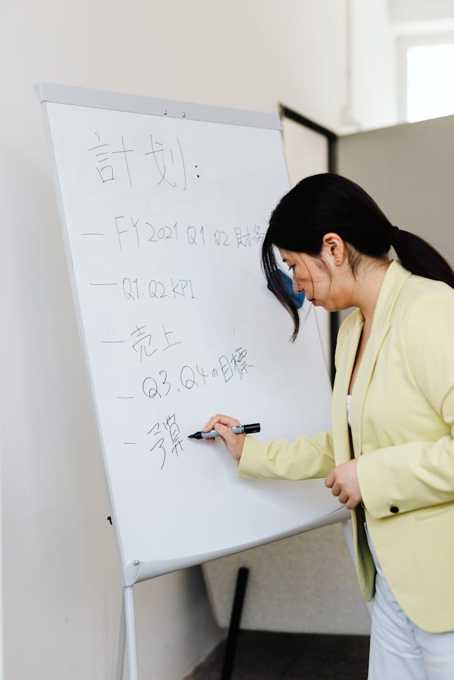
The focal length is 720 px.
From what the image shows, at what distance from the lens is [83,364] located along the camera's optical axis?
1.87 m

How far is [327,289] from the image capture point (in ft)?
4.31

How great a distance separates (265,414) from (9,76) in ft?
3.19

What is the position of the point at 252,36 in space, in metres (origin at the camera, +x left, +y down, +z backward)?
(-0.10, -1.15, -2.72)

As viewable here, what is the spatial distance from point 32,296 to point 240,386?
0.54 metres

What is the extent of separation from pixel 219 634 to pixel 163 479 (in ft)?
4.23

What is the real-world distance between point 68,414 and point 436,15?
12.6 ft

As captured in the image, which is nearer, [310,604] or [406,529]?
[406,529]

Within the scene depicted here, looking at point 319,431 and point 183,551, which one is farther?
point 319,431

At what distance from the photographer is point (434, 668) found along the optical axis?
3.98 ft

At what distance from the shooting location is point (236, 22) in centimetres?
259

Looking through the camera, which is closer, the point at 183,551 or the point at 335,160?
the point at 183,551

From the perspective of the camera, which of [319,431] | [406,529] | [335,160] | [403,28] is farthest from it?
[403,28]

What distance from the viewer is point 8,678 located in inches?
63.5

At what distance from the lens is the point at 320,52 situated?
3.43 meters

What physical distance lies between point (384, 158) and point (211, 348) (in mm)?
2153

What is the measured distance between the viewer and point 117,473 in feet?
4.58

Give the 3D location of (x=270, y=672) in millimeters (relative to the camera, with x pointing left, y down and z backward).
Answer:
(-143, 1087, -2342)

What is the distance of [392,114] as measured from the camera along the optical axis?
454cm

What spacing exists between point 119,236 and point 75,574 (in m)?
0.90

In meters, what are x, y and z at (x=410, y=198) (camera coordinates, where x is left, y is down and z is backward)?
(-0.85, -0.66, -3.32)

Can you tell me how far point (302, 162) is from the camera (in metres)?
3.32

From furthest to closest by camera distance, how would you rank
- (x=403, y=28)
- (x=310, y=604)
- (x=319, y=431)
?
(x=403, y=28)
(x=310, y=604)
(x=319, y=431)
